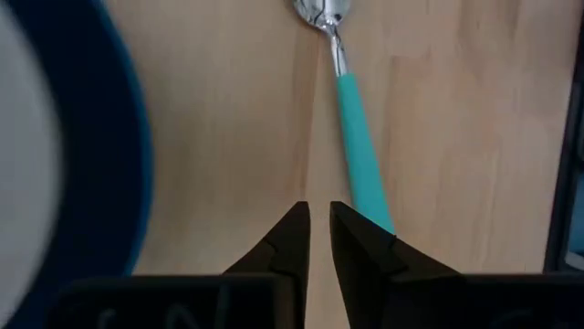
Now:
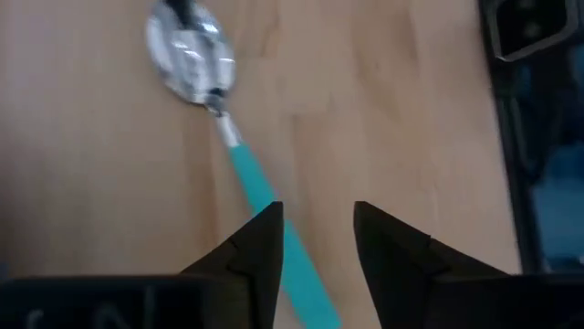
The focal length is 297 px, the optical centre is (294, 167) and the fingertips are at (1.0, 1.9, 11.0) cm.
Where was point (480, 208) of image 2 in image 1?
[530, 182]
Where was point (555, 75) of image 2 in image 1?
out of view
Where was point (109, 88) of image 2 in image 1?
out of view
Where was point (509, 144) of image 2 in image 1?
[575, 127]
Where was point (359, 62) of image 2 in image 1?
[462, 18]
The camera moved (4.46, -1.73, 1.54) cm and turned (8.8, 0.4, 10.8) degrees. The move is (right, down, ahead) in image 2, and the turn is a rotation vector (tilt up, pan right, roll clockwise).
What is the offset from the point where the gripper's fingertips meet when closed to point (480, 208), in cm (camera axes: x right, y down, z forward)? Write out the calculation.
In image 1: (530, 182)
Lens distortion: small
Corrected for the turn = (530, 182) rotated by (-8.8, -0.4, -10.8) degrees = (531, 183)
Shift in x = 531 - 480 = 51 px
Pixels from centre = 531 - 294 = 237 px
Depth = (focal length · move right - pixels from centre · move ahead) / shift = (297 · 4.46 - 237 · 1.54) / 51 = (1324.62 - 364.98) / 51 = 959.64 / 51 = 18.8 cm
Right of the camera ≈ 12.0 cm
Down from the camera ≈ 2.6 cm
Offset = (right, down, depth) - fingertips = (12.0, 2.6, 18.8) - (1.0, 1.9, 11.0) = (11.0, 0.7, 7.8) cm
If I closed now, would that point be between the fingertips? no
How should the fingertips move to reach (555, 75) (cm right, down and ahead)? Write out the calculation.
In image 1: out of view, so can't triangulate
Depth by eye ≈ 19.5 cm
Right of the camera ≈ 17.4 cm
Down from the camera ≈ -6.1 cm
Offset = (right, down, depth) - fingertips = (17.4, -6.1, 19.5) - (1.0, 1.9, 11.0) = (16.4, -8.0, 8.5) cm
If I closed now, would that point be between the fingertips? no
